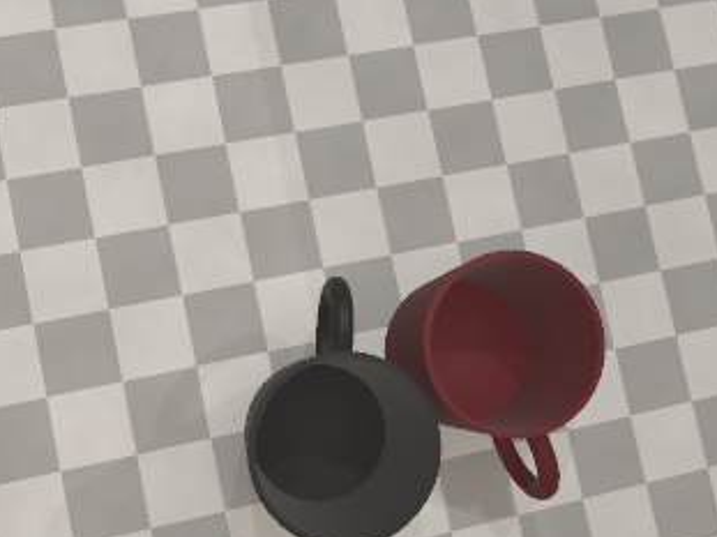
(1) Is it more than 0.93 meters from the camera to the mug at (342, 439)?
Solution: No.
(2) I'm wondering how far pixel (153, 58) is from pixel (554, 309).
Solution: About 0.253 meters.
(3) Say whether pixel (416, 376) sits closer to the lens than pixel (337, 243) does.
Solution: Yes.
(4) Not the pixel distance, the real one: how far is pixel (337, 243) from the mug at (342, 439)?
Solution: About 0.107 meters.
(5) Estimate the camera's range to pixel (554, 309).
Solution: About 0.388 meters.
